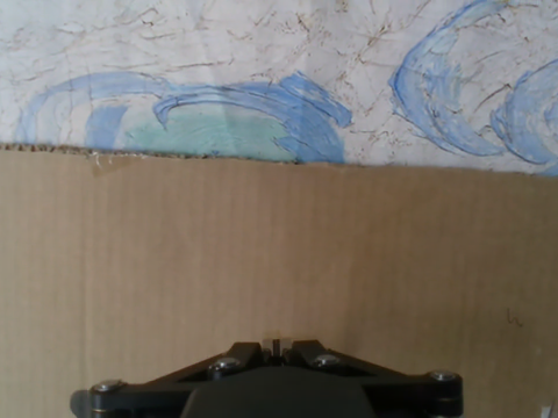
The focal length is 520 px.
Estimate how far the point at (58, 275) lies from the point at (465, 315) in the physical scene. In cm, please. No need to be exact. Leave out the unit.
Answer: 26
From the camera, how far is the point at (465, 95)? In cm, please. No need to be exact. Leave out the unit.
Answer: 31
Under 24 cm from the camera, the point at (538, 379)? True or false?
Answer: False.
